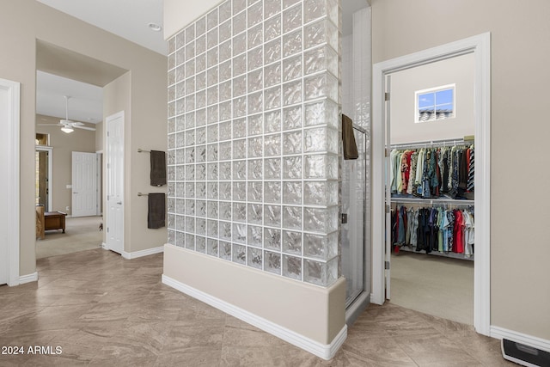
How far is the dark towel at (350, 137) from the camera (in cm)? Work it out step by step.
Edges: (345, 115), (350, 160)
True span ≈ 32.3 cm
Span in the image = √((350 - 345)² + (160 - 115)²) = 45 px
Focal length ≈ 270 px
Depth = focal length × true span / span in the image = 270 × 32.3 / 45 = 193.8 cm
